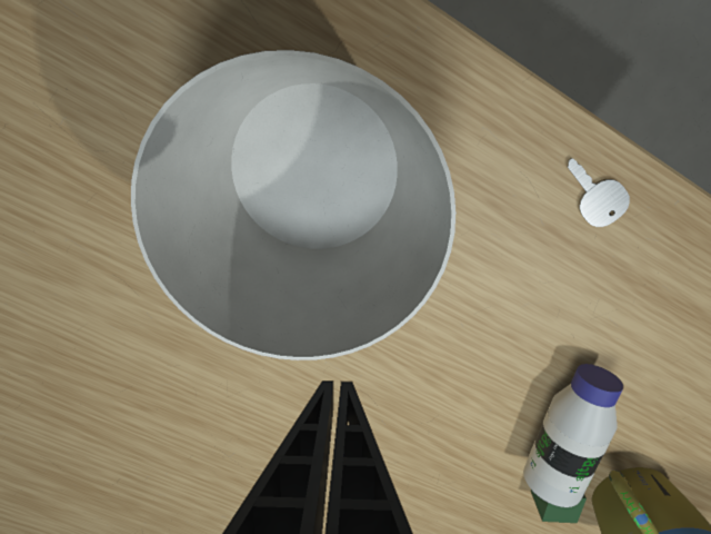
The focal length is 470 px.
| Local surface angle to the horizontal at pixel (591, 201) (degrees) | 0° |
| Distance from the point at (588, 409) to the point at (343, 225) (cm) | 21 cm |
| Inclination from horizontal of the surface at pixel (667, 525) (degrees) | 87° |
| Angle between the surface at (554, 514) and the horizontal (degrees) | 0° |
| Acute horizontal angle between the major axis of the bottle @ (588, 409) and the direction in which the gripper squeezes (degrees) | 82° |
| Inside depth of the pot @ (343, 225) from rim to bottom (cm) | 10 cm |
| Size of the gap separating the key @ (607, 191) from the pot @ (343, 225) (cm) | 10 cm |
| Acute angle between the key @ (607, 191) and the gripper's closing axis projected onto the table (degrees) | 45° |
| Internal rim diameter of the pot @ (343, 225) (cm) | 13 cm |
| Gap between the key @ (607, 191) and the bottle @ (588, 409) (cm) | 10 cm |
